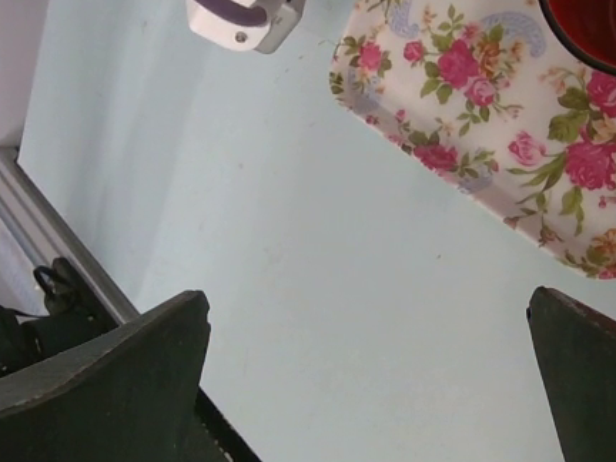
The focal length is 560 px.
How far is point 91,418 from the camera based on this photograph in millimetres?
92

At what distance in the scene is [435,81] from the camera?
31.5cm

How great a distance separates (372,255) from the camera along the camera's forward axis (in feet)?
1.176

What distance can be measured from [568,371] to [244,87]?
1.160ft

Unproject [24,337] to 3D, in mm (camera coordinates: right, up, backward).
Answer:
(-255, -96, -533)

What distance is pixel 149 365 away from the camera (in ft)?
0.373

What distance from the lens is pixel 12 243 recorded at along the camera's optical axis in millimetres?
727

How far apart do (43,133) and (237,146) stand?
1.050 ft

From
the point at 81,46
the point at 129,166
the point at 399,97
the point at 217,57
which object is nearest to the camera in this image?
the point at 399,97

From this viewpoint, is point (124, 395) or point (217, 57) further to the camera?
point (217, 57)

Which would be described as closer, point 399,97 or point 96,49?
point 399,97

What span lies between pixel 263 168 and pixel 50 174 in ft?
1.105

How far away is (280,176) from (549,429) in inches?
9.56

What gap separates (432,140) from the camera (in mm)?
319

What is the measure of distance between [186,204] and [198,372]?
0.354 meters

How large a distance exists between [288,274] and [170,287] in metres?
0.149

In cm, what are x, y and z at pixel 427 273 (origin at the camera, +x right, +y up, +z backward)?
(7.2, -2.5, -33.3)

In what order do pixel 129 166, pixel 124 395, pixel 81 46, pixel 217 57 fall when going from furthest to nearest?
pixel 81 46 > pixel 129 166 > pixel 217 57 > pixel 124 395

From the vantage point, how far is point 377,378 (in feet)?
1.199

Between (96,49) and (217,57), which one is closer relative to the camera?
(217,57)

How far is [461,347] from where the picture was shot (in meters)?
0.321

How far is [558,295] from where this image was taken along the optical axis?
126 mm

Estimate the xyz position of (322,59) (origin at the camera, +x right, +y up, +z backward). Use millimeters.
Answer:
(10, 114, -372)
